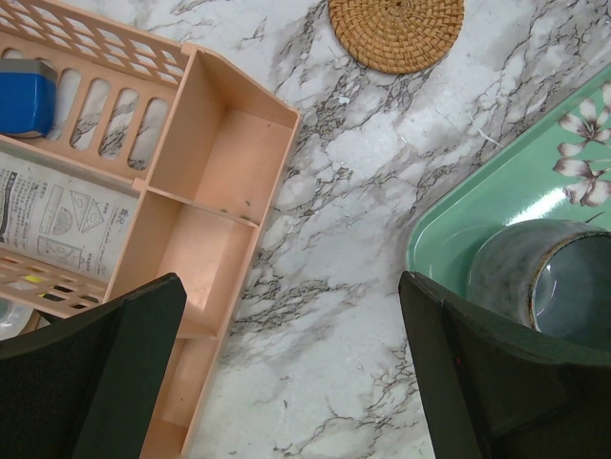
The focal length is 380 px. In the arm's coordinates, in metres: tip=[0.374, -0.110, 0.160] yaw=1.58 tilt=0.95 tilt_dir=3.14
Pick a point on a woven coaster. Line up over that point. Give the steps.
Woven coaster: pixel (393, 35)
Where the gripper would land: (296, 272)
Error right in the image ≈ 0.079 m
Error up in the image ≈ 0.185 m
Image right, in the arm's axes = (cos(yaw), sin(yaw)) = (cos(1.58), sin(1.58)) = (-0.009, 1.000)
Image up, in the arm's axes = (-sin(yaw), cos(yaw)) = (-1.000, -0.009)
Move = error right · image right + error up · image up = 0.079 · (-0.009, 1.000) + 0.185 · (-1.000, -0.009) = (-0.186, 0.077) m
New position = tip + move = (0.374, -0.110) + (-0.186, 0.077) = (0.188, -0.033) m
Length of the move = √((-0.186)² + 0.077²) = 0.201 m
Lined up to begin with (within 0.02 m)? 0.201 ≥ 0.02, so no
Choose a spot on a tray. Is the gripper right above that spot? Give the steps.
Tray: pixel (550, 174)
Where the gripper would land: (296, 272)
Error right in the image ≈ 0.202 m
Error up in the image ≈ 0.075 m
Image right, in the arm's axes = (cos(yaw), sin(yaw)) = (cos(1.58), sin(1.58)) = (-0.009, 1.000)
Image up, in the arm's axes = (-sin(yaw), cos(yaw)) = (-1.000, -0.009)
Move = error right · image right + error up · image up = 0.202 · (-0.009, 1.000) + 0.075 · (-1.000, -0.009) = (-0.077, 0.201) m
New position = tip + move = (0.374, -0.110) + (-0.077, 0.201) = (0.297, 0.091) m
Length of the move = √((-0.077)² + 0.201²) = 0.215 m
Lined up (within 0.02 m)? 0.215 ≥ 0.02, so no
